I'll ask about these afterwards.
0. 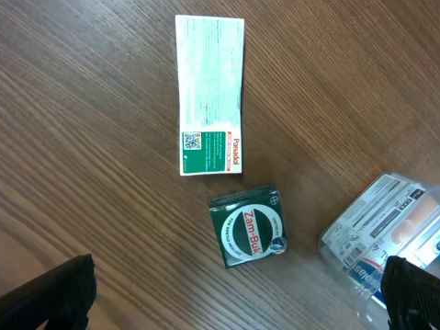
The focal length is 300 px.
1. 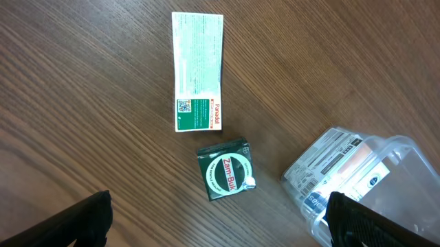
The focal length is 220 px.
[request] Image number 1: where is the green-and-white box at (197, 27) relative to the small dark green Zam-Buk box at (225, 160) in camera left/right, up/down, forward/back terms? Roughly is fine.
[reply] 3 cm to the left, 14 cm up, 4 cm back.
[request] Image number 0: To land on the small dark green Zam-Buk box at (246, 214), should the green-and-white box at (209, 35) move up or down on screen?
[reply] Down.
